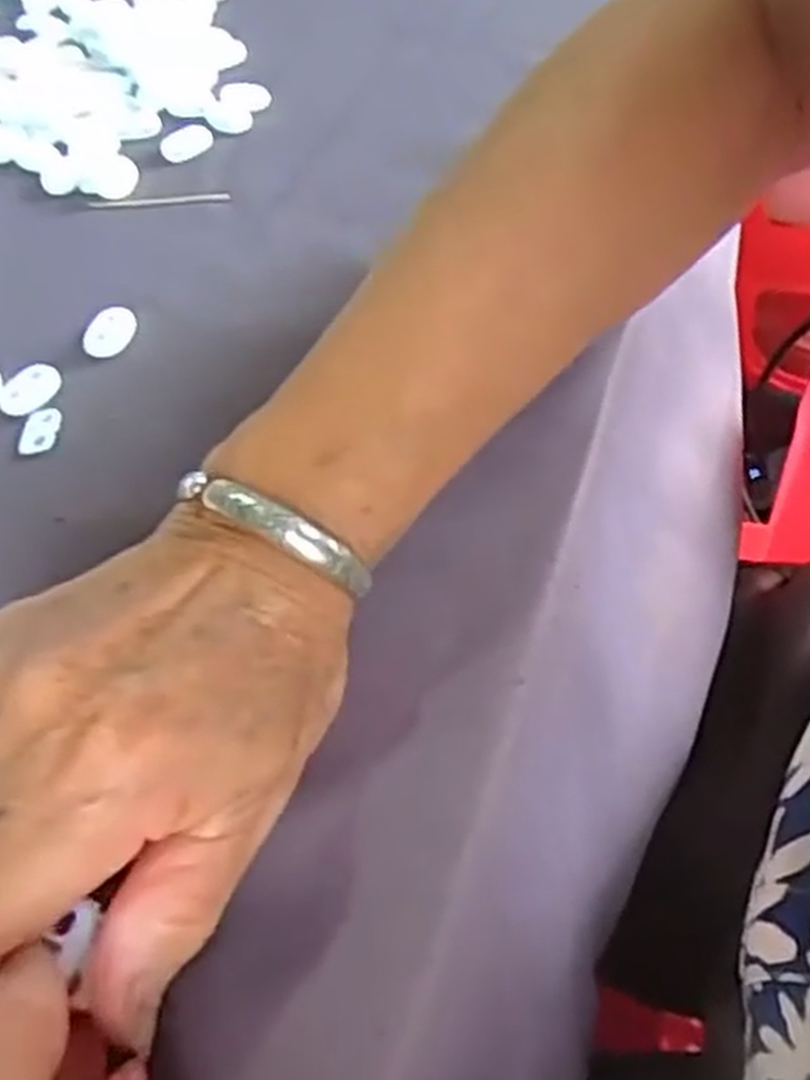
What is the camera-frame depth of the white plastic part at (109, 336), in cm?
36.7
